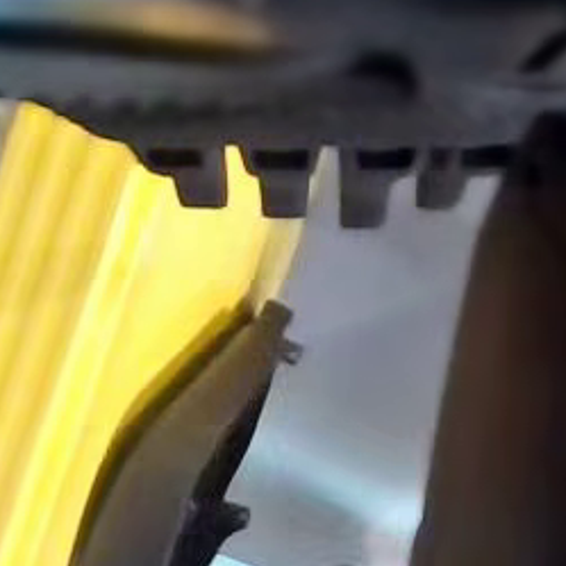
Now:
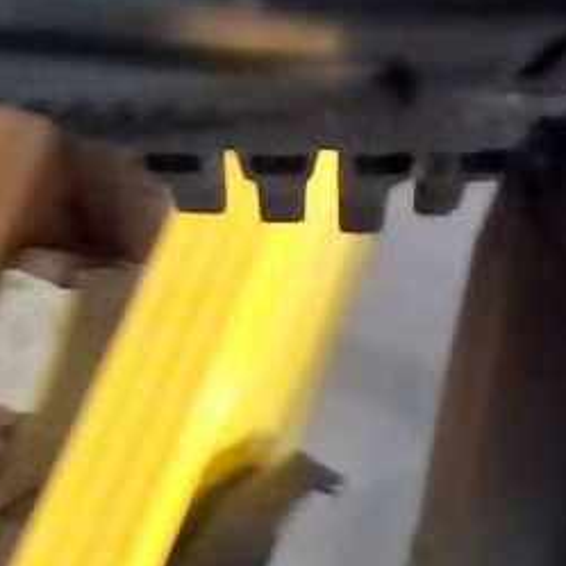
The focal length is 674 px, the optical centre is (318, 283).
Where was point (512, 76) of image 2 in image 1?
on the gripper
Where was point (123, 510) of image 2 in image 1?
[57, 274]
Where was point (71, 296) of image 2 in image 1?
hidden
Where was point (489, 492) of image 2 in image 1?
on the gripper
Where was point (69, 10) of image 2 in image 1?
on the gripper
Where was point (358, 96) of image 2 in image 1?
on the gripper
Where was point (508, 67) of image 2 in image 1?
on the gripper
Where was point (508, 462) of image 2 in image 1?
on the gripper
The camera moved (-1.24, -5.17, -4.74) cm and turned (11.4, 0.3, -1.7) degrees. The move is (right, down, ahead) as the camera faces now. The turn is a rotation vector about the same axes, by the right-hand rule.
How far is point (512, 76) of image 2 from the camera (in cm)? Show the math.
In image 1: it moves with the camera, so can't triangulate
Depth ~ 5.3 cm
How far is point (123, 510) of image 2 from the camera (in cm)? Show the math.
In image 1: (57, 274)
Lens distortion: small
With the camera's turn undone = (57, 274) rotated by (-11.4, -0.3, 1.7) degrees = (47, 402)
Disparity in y = 402 - 510 = -108 px
Pixels from centre = 402 - 283 = 119 px
Depth = (focal length * move down - pixels from centre * move ahead) / disparity = (674 * (-5.17) - 119 * (-4.74)) / (-108) = (-3484.58 - (-564.06)) / (-108) = -2920.52 / (-108) = 27.0 cm
